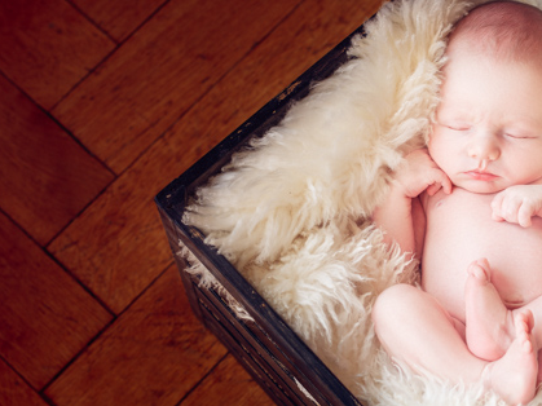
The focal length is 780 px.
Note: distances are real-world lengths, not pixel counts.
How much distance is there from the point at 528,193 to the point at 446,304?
0.45 feet

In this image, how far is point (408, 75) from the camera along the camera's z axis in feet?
2.64

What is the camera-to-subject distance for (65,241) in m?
1.05

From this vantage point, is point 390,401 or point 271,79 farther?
point 271,79

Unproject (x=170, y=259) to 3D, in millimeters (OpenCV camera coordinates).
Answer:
(-129, 73, 1034)

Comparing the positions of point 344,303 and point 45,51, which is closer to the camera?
point 344,303

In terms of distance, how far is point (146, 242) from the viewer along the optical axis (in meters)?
1.04

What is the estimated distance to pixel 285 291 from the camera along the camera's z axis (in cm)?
74

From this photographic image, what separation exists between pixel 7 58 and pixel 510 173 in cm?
73

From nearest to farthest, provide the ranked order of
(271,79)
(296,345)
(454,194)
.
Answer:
(296,345)
(454,194)
(271,79)

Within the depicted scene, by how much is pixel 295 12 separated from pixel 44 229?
1.48 ft

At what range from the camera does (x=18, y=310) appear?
1.03 meters

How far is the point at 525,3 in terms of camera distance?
0.82 m

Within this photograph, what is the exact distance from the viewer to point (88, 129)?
3.61 feet

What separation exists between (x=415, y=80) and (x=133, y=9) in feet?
1.67

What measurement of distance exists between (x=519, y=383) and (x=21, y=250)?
0.67 metres

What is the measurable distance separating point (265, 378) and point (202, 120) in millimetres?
382

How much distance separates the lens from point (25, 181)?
1.09 meters

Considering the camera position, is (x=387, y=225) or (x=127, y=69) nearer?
(x=387, y=225)

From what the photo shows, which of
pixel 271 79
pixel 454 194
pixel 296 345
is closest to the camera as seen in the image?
pixel 296 345

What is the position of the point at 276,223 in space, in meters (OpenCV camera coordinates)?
(0.01, 0.02, 0.75)

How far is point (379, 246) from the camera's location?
0.78m

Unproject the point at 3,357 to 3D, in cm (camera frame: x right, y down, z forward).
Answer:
(-33, 19, 101)
